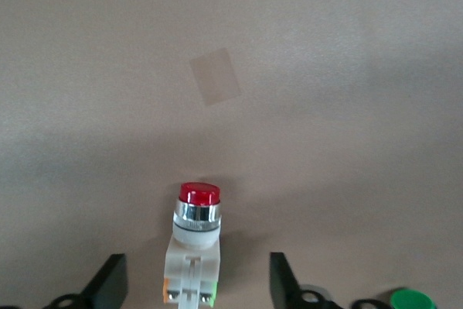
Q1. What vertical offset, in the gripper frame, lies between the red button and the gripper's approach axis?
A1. A correction of 13 millimeters up.

